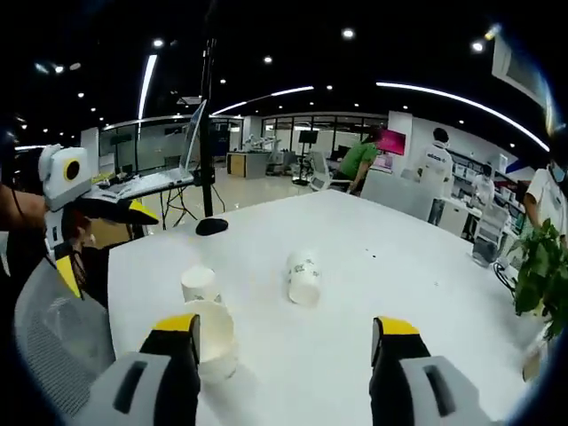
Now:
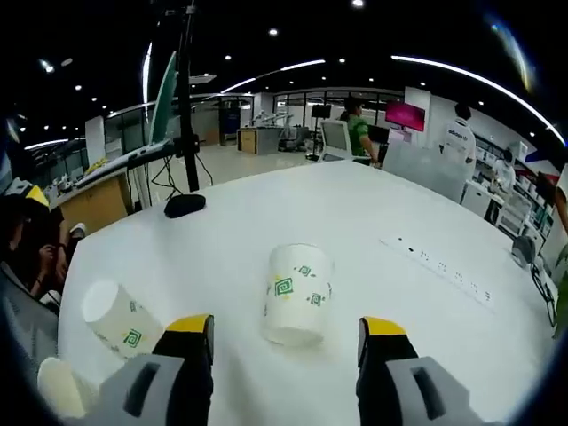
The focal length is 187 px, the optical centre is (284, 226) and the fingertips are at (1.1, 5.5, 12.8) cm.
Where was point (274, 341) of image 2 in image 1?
[294, 301]
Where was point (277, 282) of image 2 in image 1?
[294, 267]
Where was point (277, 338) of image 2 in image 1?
[295, 298]
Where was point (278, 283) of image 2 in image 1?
[295, 267]
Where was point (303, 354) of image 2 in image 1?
[311, 309]
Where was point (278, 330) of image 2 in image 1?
[298, 290]
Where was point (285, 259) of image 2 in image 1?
[298, 256]
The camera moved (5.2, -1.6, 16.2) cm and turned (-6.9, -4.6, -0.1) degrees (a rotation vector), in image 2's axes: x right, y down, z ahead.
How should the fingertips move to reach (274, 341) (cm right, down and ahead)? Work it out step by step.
Same point in image 1: (294, 301)
Lens distortion: too large to triangulate
Depth ≈ 15.2 cm
Right of the camera ≈ -0.9 cm
Down from the camera ≈ 10.7 cm
Offset = (right, down, depth) − fingertips = (-0.9, 10.7, 15.2) − (1.1, 5.5, 12.8) = (-2.0, 5.2, 2.4) cm
Between the fingers? no
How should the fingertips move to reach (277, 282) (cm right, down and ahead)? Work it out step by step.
Same point in image 1: (294, 267)
Lens distortion: small
Corrected for the turn = (294, 267) rotated by (6.9, 4.6, 0.1) degrees = (309, 244)
Parallax in y = 244 − 282 = -38 px
Pixels from centre = 244 − 226 = 18 px
Depth = (focal length × move down − pixels from centre × move ahead) / parallax = (187 × (-1.6) − 18 × 16.2) / (-38) = (-299.2 − 291.6) / (-38) = -590.8 / (-38) = 15.5 cm
Right of the camera = (x − centre x) × depth / focal length = (277 − 284) × 15.5 / 187 = -0.6 cm
Down from the camera = (y − centre y) × depth / focal length = (282 − 226) × 15.5 / 187 = 4.6 cm
Offset = (right, down, depth) − fingertips = (-0.6, 4.6, 15.5) − (1.1, 5.5, 12.8) = (-1.7, -0.9, 2.7) cm
Between the fingers? no
